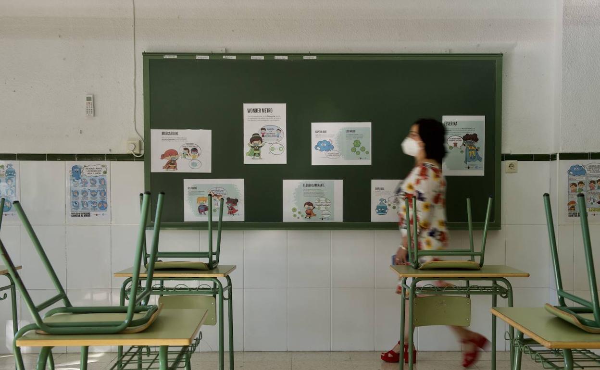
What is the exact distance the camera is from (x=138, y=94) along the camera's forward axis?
10.0 feet

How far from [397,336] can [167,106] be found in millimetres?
2210

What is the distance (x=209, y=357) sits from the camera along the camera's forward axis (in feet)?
9.75

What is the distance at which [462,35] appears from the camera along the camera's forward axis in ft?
10.0

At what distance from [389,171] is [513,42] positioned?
1.23 metres

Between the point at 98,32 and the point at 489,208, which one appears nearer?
the point at 489,208

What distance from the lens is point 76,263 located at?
306 centimetres

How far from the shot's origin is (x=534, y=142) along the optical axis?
10.0ft

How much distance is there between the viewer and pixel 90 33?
9.98 ft

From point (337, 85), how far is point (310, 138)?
1.32 ft

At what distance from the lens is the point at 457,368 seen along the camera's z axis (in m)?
2.77

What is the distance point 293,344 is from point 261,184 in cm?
112

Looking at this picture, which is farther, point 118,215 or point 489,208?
point 118,215

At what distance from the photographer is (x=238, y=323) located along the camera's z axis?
306cm

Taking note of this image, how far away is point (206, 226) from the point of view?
3020mm

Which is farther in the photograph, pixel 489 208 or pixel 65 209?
pixel 65 209

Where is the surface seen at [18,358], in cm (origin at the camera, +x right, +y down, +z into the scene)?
(-82, 51, 130)

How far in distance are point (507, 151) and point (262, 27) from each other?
187 centimetres

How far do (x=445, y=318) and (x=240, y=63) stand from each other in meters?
2.04

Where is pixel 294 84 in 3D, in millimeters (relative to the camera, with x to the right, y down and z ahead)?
(-34, -680, 3027)

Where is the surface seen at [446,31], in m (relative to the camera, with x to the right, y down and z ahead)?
(1.00, -1.04, 3.05)
